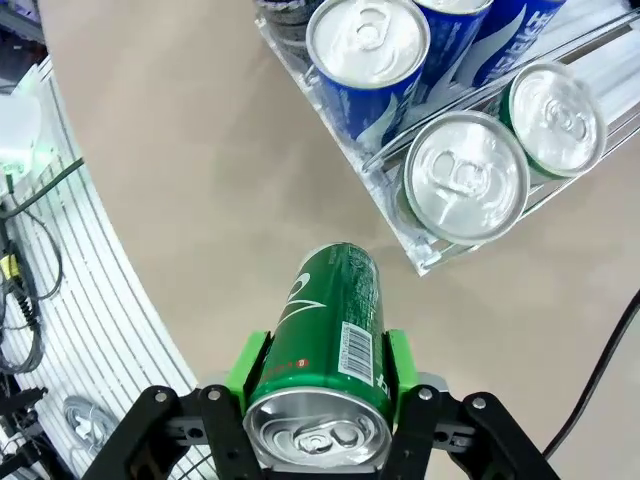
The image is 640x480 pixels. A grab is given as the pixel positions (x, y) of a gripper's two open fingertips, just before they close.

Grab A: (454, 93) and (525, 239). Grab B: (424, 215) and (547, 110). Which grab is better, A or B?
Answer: A

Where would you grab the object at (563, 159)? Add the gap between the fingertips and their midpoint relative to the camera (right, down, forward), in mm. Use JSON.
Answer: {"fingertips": [[459, 100], [532, 215]], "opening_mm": 66, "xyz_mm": [86, -44, 155]}

